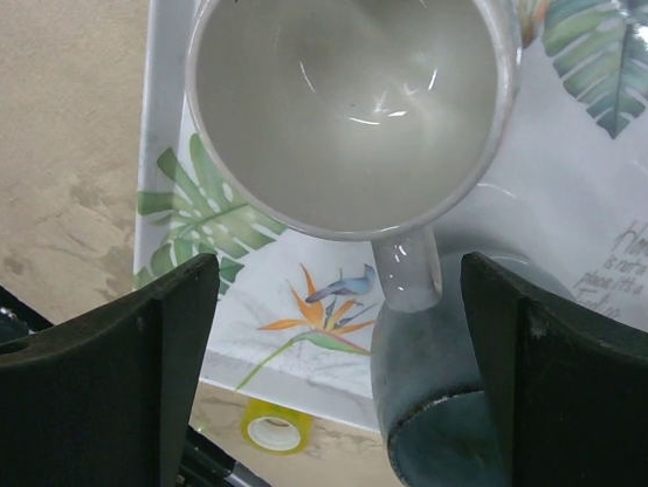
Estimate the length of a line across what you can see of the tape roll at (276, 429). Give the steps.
True span ≈ 4.6 cm
Edges: (242, 420), (308, 439)
Span in pixels = √((308 - 242)² + (439 - 420)²) = 69 px
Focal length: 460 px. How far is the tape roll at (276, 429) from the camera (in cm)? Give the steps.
Depth = focal length · true span / span in pixels = 460 · 4.6 / 69 = 30.7 cm
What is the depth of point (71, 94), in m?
0.217
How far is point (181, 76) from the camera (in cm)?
20.2
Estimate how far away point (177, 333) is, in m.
0.112
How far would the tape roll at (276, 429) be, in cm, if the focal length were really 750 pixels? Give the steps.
Depth = focal length · true span / span in pixels = 750 · 4.6 / 69 = 50.0 cm
